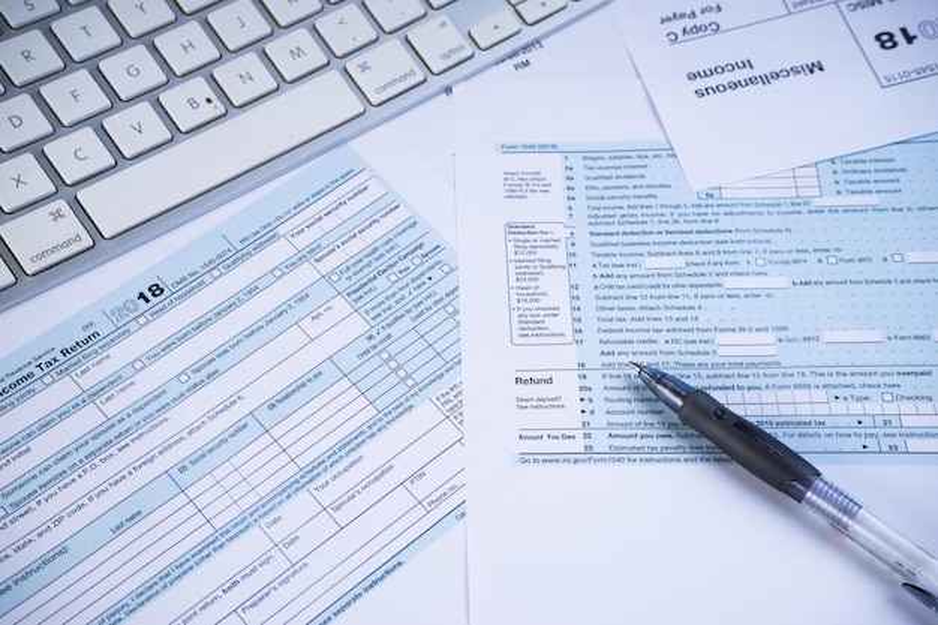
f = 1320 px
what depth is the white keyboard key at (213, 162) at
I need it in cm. Roughly 40 cm.
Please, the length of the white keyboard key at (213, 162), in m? Around 0.09 m long.
